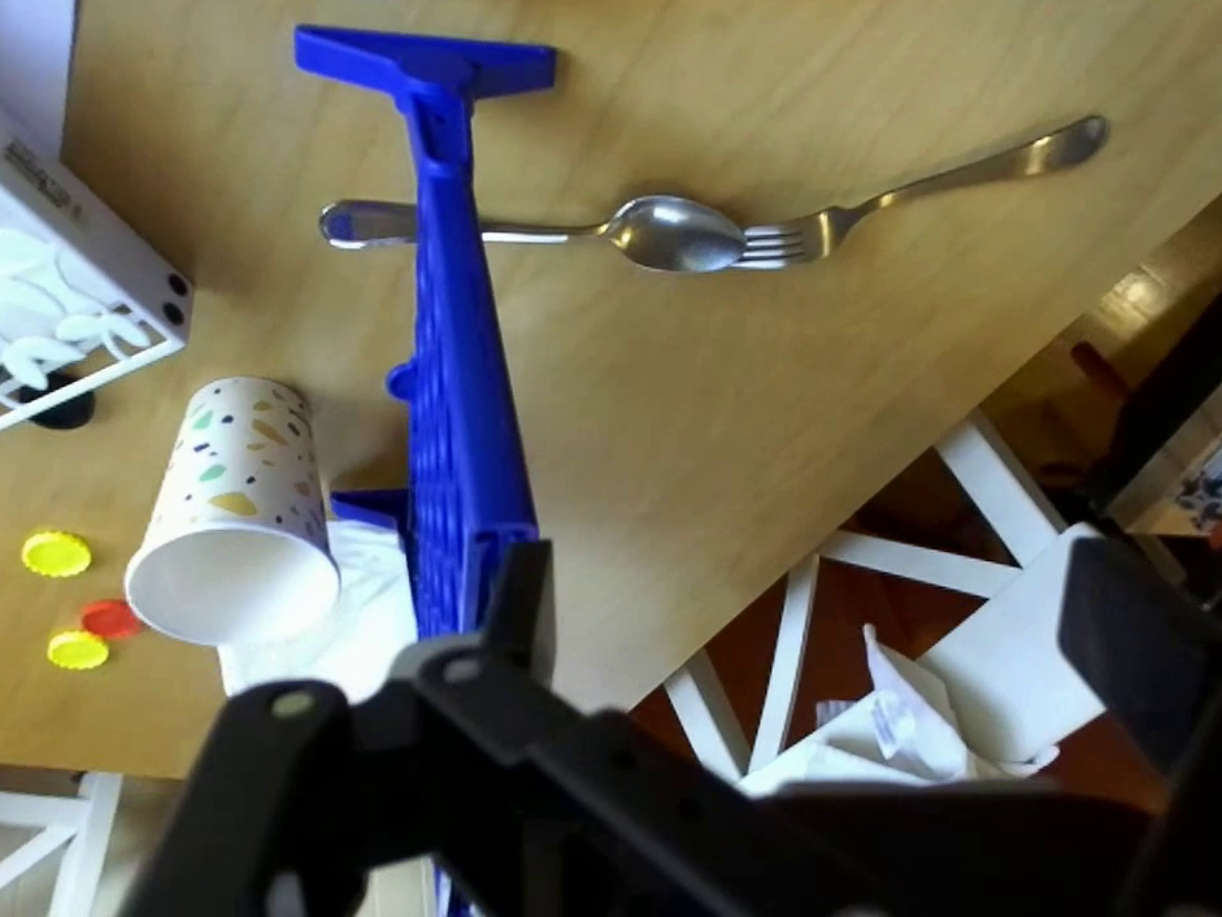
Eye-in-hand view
Along its longest axis, the speckled paper cup located at x=233, y=577 measures 124mm.
From the look of it, the fork located at x=787, y=243 is 459mm from the camera.
From the look of it, the red disc located at x=105, y=616 is 575mm from the camera.
